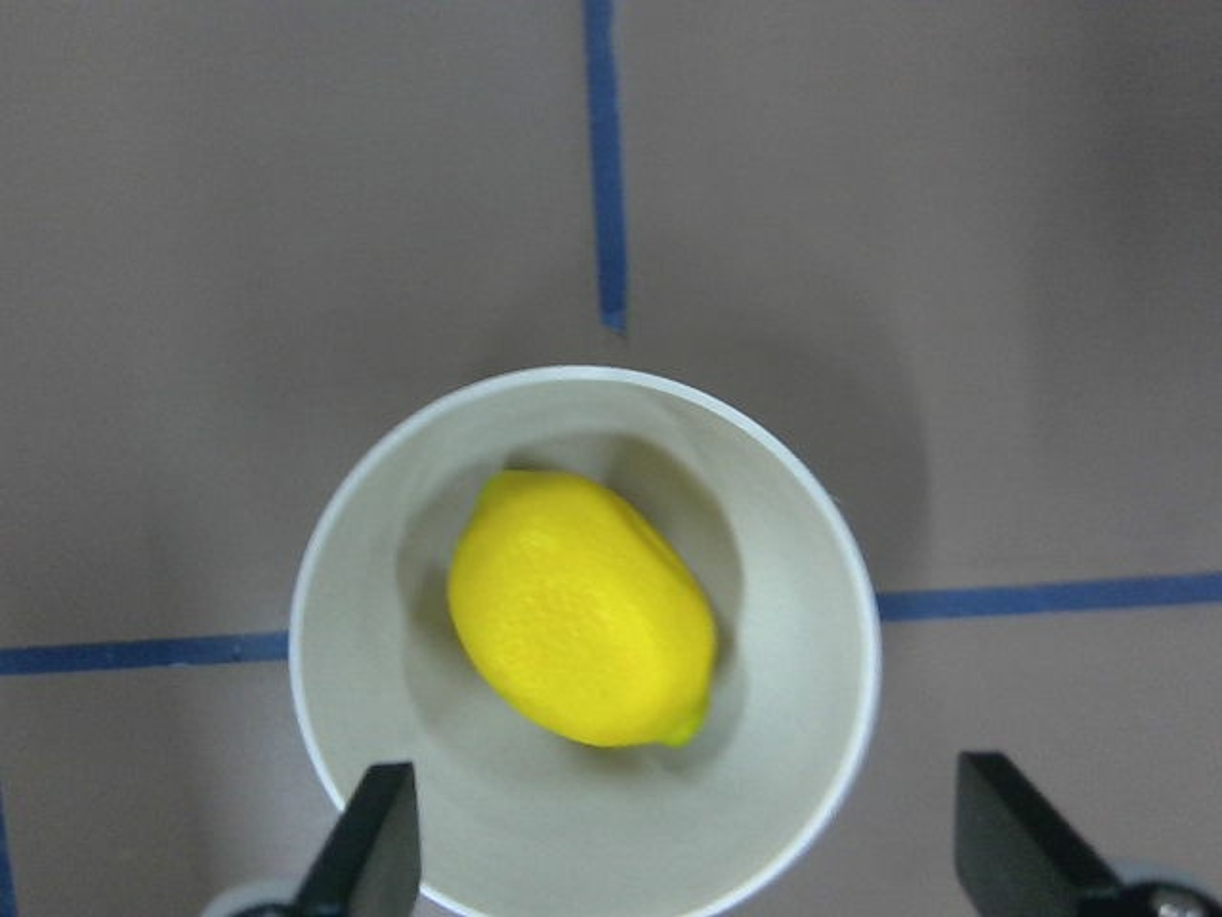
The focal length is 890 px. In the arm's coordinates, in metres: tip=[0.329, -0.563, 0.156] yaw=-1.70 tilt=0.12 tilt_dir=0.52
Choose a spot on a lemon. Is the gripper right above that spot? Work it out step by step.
Lemon: pixel (583, 619)
Going straight down, the gripper lands at: (682, 643)
Error right in the picture ≈ -0.029 m
Error up in the picture ≈ 0.008 m
Picture right, in the arm's axes = (cos(yaw), sin(yaw)) = (cos(-1.70), sin(-1.70)) = (-0.129, -0.992)
Picture up, in the arm's axes = (-sin(yaw), cos(yaw)) = (0.992, -0.129)
Move = error right · picture right + error up · picture up = -0.029 · (-0.129, -0.992) + 0.008 · (0.992, -0.129) = (0.012, 0.028) m
New position = tip + move = (0.329, -0.563) + (0.012, 0.028) = (0.341, -0.535) m
Distance to move = √(0.012² + 0.028²) = 0.030 m
Lined up (within 0.02 m)? 0.030 ≥ 0.02, so no
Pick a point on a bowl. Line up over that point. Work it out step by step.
Bowl: pixel (541, 826)
Going straight down, the gripper lands at: (682, 643)
Error right in the picture ≈ -0.046 m
Error up in the picture ≈ -0.059 m
Picture right, in the arm's axes = (cos(yaw), sin(yaw)) = (cos(-1.70), sin(-1.70)) = (-0.129, -0.992)
Picture up, in the arm's axes = (-sin(yaw), cos(yaw)) = (0.992, -0.129)
Move = error right · picture right + error up · picture up = -0.046 · (-0.129, -0.992) + (-0.059) · (0.992, -0.129) = (-0.053, 0.053) m
New position = tip + move = (0.329, -0.563) + (-0.053, 0.053) = (0.276, -0.510) m
Distance to move = √((-0.053)² + 0.053²) = 0.075 m
Lined up to begin with (within 0.02 m)? 0.075 ≥ 0.02, so no
